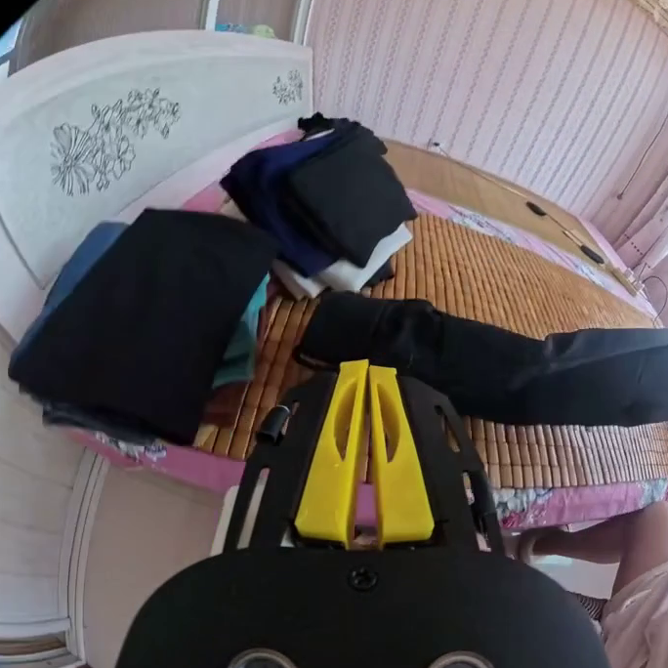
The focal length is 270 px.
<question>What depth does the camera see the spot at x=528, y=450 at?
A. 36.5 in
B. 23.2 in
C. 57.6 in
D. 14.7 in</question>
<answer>D</answer>
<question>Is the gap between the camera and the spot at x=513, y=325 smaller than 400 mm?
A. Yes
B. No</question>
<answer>B</answer>
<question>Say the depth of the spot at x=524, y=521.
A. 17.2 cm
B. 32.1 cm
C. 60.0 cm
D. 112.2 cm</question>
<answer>B</answer>
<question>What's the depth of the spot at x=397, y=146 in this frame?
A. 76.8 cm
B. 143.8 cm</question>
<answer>B</answer>
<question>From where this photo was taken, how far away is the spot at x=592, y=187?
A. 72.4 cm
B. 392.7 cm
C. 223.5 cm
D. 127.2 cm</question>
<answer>D</answer>
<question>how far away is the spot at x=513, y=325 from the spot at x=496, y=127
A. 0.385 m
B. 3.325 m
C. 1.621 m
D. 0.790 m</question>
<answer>C</answer>
